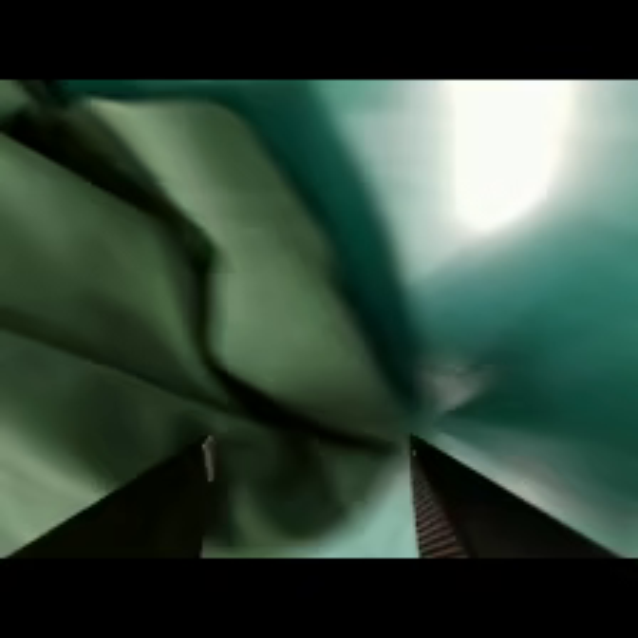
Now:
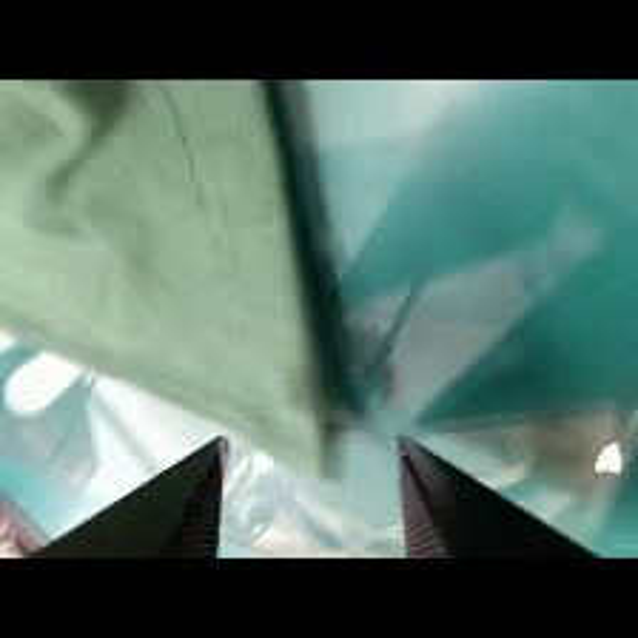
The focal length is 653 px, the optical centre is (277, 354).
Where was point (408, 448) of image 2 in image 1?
on the gripper
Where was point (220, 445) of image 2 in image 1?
on the gripper
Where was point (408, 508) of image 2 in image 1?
on the gripper
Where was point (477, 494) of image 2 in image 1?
on the gripper
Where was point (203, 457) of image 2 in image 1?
on the gripper
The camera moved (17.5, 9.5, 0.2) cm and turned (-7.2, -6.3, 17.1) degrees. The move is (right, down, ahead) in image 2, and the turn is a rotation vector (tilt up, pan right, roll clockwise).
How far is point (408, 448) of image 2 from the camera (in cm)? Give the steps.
In image 1: it moves with the camera, so can't triangulate
Depth ≈ 15.6 cm
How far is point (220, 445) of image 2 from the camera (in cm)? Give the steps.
In image 1: it moves with the camera, so can't triangulate
Depth ≈ 16.1 cm
